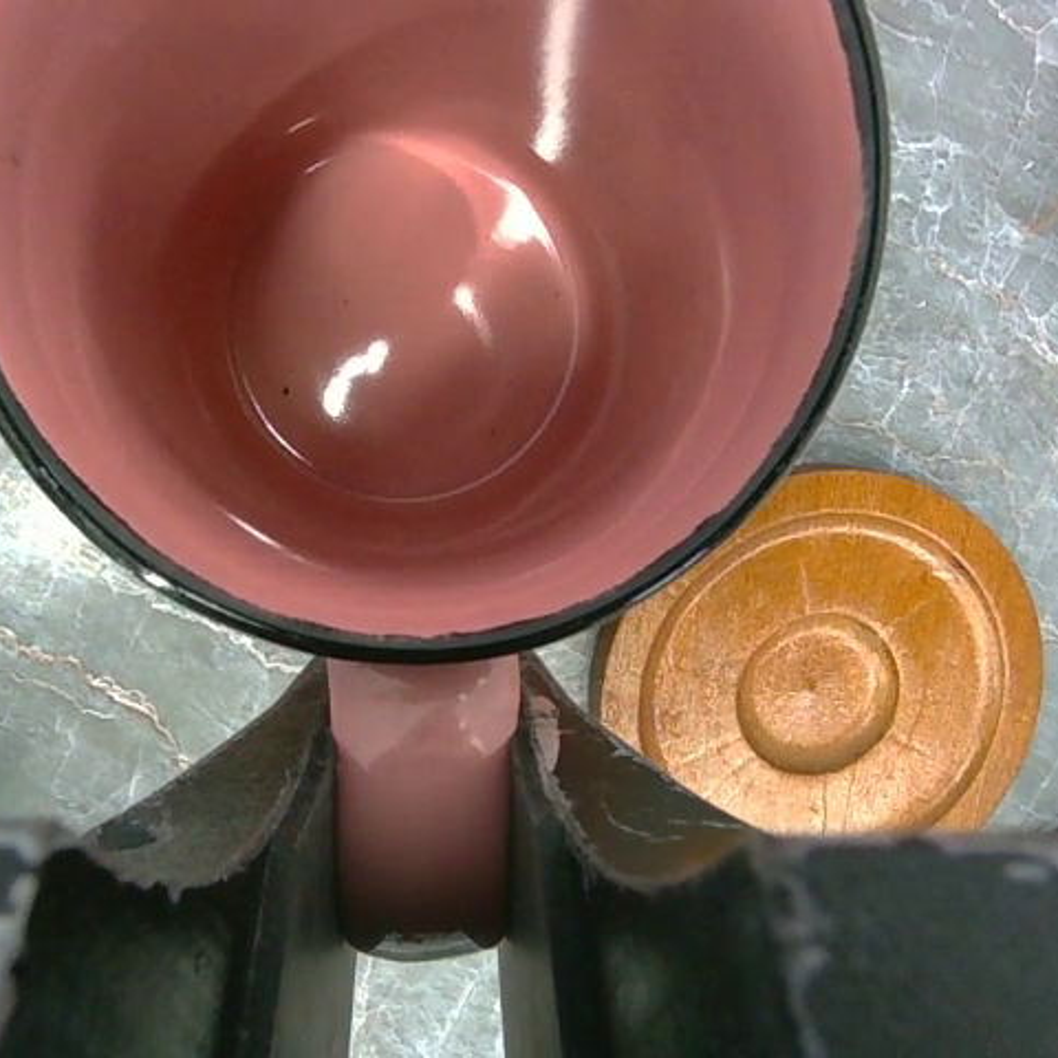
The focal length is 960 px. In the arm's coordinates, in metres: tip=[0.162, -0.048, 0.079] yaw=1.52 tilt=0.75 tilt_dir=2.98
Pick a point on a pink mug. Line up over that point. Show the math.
Pink mug: pixel (404, 265)
Spot straight below the gripper: (423, 650)
Error right in the picture ≈ -0.003 m
Error up in the picture ≈ 0.058 m
Picture right, in the arm's axes = (cos(yaw), sin(yaw)) = (cos(1.52), sin(1.52)) = (0.051, 0.999)
Picture up, in the arm's axes = (-sin(yaw), cos(yaw)) = (-0.999, 0.051)
Move = error right × picture right + error up × picture up = -0.003 × (0.051, 0.999) + 0.058 × (-0.999, 0.051) = (-0.058, 0.000) m
Target = tip + move = (0.162, -0.048) + (-0.058, 0.000) = (0.104, -0.048) m
Length of the move = √((-0.058)² + 0.000²) = 0.058 m
Already lined up (within 0.02 m)? 0.058 ≥ 0.02, so no
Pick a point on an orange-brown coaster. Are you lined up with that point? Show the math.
Orange-brown coaster: pixel (827, 671)
Spot straight below the gripper: (423, 650)
Error right in the picture ≈ 0.102 m
Error up in the picture ≈ -0.026 m
Picture right, in the arm's axes = (cos(yaw), sin(yaw)) = (cos(1.52), sin(1.52)) = (0.051, 0.999)
Picture up, in the arm's axes = (-sin(yaw), cos(yaw)) = (-0.999, 0.051)
Move = error right × picture right + error up × picture up = 0.102 × (0.051, 0.999) + (-0.026) × (-0.999, 0.051) = (0.031, 0.101) m
Target = tip + move = (0.162, -0.048) + (0.031, 0.101) = (0.193, 0.053) m
Length of the move = √(0.031² + 0.101²) = 0.106 m
Lined up (within 0.02 m)? 0.106 ≥ 0.02, so no
